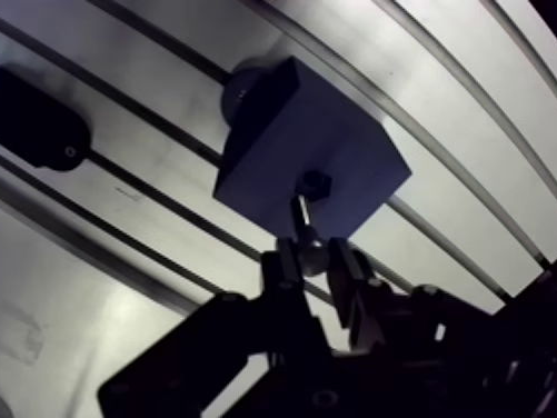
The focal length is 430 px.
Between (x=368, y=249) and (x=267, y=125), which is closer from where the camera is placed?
(x=267, y=125)

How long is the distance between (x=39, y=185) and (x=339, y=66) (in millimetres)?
239

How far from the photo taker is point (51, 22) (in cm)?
22.9

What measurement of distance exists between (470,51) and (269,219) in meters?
0.17

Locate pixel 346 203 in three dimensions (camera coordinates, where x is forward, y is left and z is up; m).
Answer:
(0.223, -0.036, 0.003)

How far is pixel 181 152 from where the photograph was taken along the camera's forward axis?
0.28 metres

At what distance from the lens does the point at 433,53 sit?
251mm

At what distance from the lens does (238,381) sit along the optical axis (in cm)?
39.9

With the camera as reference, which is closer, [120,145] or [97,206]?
[120,145]

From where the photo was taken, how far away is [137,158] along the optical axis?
0.931 ft

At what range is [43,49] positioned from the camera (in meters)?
0.24

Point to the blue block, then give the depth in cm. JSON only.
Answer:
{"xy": [278, 127], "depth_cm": 20.0}

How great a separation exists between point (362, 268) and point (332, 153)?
2.85 inches

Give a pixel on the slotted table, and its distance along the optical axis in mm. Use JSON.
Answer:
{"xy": [455, 99], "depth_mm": 262}

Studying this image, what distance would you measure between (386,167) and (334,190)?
0.03 meters

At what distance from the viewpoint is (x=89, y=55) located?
0.24 m

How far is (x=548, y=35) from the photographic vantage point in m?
0.23

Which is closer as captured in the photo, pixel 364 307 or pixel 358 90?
pixel 364 307

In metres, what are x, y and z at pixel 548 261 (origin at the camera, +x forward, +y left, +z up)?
(0.347, -0.261, -0.049)
